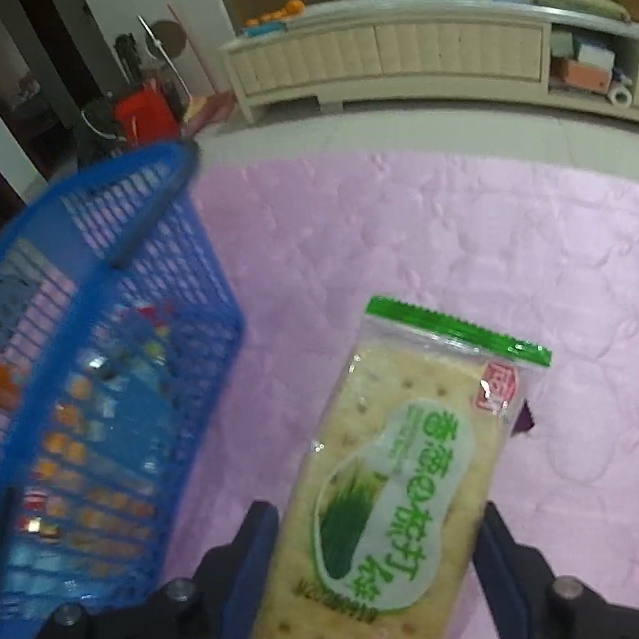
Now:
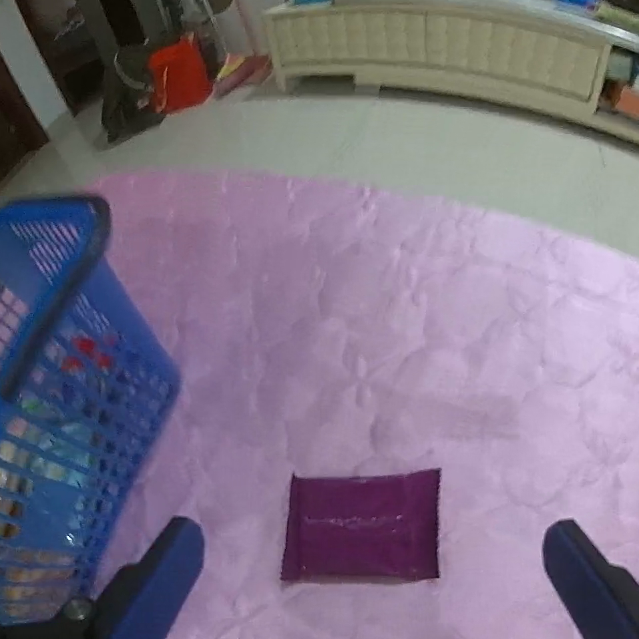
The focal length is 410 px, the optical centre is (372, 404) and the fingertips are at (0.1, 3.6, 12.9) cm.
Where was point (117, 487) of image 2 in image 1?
[193, 425]
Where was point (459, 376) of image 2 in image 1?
[501, 272]
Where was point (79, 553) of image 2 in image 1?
[159, 487]
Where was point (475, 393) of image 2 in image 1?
[518, 282]
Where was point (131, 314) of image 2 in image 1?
[197, 256]
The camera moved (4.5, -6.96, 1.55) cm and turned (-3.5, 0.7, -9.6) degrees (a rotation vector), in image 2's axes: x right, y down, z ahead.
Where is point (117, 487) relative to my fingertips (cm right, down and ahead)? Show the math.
Same point in image 1: (193, 425)
Lens distortion: too large to triangulate
Depth by eye ~ 20.3 cm
Right of the camera ~ -14.9 cm
Down from the camera ~ 4.9 cm
From the fingertips = (right, down, depth) - fingertips = (-14.9, 4.9, 20.3) - (0.1, 3.6, 12.9) = (-15.0, 1.3, 7.4) cm
Is that point where the fingertips would close? no
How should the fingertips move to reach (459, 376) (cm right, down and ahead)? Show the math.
Same point in image 1: (501, 272)
Lens distortion: too large to triangulate
Depth by eye ~ 22.4 cm
Right of the camera ~ 4.9 cm
Down from the camera ~ -1.6 cm
From the fingertips = (right, down, depth) - fingertips = (4.9, -1.6, 22.4) - (0.1, 3.6, 12.9) = (4.8, -5.2, 9.5) cm
Is that point where the fingertips would close? no
